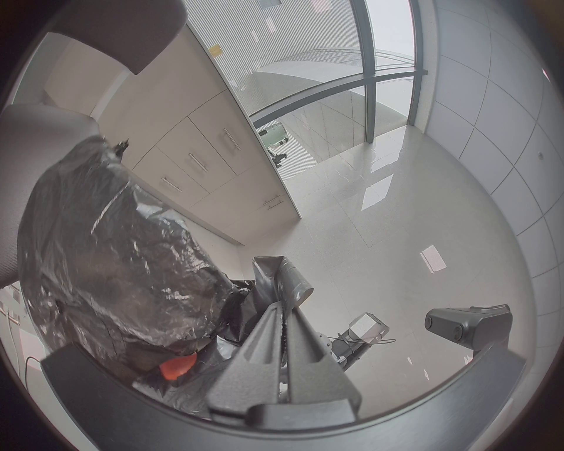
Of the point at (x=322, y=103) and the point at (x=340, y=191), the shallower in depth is the point at (x=322, y=103).
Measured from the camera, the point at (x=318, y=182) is 1.66 meters away.
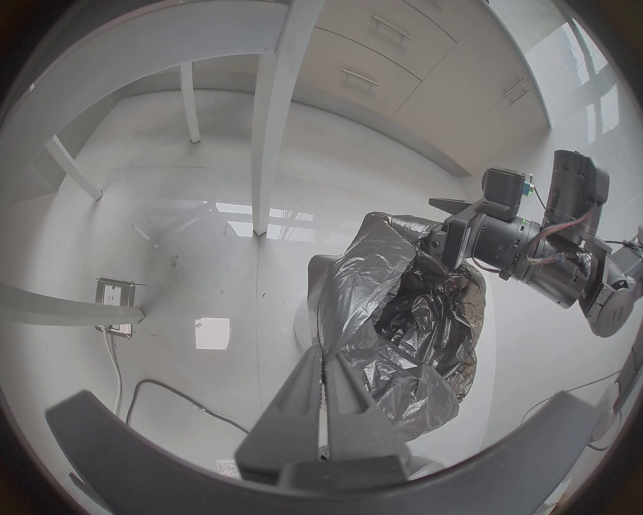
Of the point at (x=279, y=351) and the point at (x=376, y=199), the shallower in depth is the point at (x=279, y=351).
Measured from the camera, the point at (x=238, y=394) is 0.28 meters away.
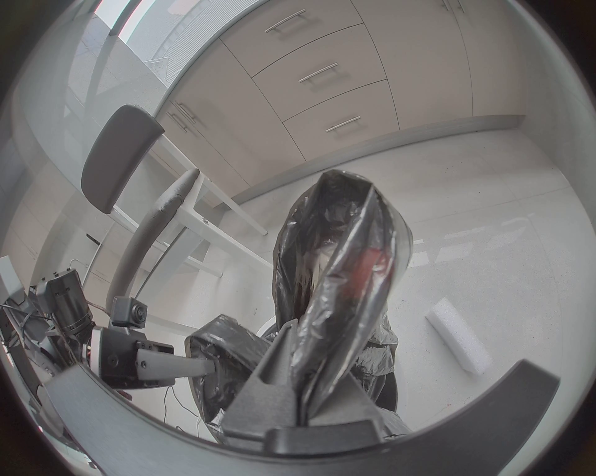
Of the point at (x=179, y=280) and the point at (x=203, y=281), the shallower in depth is the point at (x=203, y=281).
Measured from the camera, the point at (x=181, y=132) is 0.61 meters away.
